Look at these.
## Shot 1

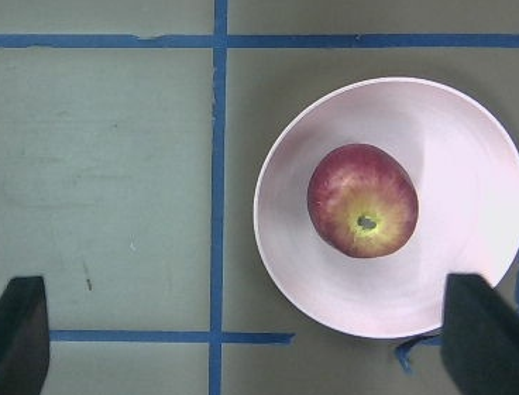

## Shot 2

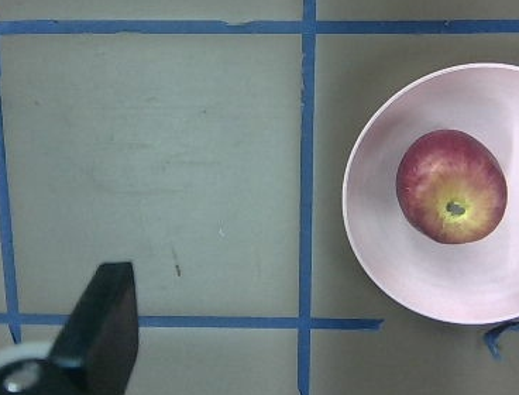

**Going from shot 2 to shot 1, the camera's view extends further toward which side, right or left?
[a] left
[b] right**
[b]

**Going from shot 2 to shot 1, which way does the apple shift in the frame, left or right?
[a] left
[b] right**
[a]

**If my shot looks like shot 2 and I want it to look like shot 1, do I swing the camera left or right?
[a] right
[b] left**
[a]

